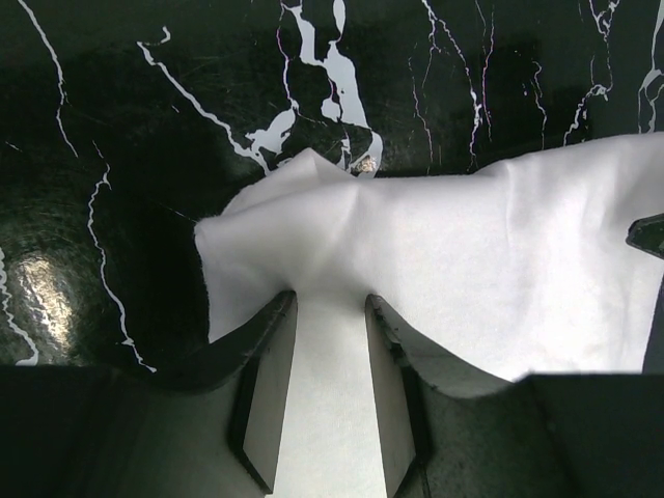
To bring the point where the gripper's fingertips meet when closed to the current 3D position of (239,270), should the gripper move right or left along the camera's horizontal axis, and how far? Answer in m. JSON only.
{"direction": "left", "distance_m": 0.030}

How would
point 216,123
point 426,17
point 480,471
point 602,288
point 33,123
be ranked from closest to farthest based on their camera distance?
point 480,471, point 33,123, point 216,123, point 426,17, point 602,288

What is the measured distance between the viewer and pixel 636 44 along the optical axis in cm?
21.1

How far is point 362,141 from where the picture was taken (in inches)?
6.13

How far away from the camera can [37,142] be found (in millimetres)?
113

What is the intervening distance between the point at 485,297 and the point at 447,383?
0.102 m

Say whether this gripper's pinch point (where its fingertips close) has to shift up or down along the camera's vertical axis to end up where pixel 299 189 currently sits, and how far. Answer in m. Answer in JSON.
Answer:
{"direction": "up", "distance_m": 0.041}

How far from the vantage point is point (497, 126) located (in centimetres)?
18.3

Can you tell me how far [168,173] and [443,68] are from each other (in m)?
0.115

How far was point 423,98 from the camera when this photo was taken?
0.163 m

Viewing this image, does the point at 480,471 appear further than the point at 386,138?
No

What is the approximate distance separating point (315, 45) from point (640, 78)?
0.631 feet

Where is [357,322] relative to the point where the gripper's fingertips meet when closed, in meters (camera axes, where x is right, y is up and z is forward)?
(0.011, -0.007, 0.003)

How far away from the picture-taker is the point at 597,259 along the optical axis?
0.191 metres

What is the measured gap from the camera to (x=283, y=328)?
124mm

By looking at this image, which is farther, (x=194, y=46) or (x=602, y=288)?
(x=602, y=288)

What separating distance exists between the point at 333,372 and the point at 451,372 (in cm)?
8.2

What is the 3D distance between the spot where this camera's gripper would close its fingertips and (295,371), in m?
0.028

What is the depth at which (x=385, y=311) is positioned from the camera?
4.93 inches

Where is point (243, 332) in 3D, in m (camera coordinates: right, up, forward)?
(-0.023, -0.020, 0.103)

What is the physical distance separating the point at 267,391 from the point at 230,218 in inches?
2.26

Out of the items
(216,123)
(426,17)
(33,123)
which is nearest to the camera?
(33,123)

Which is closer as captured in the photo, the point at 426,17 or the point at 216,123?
the point at 216,123

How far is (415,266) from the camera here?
0.150 metres

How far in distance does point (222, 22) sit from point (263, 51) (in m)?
0.015

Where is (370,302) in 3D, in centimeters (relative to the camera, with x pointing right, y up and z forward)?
(1.3, -1.7, 14.0)

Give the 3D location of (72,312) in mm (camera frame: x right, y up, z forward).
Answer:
(-82, -19, 126)
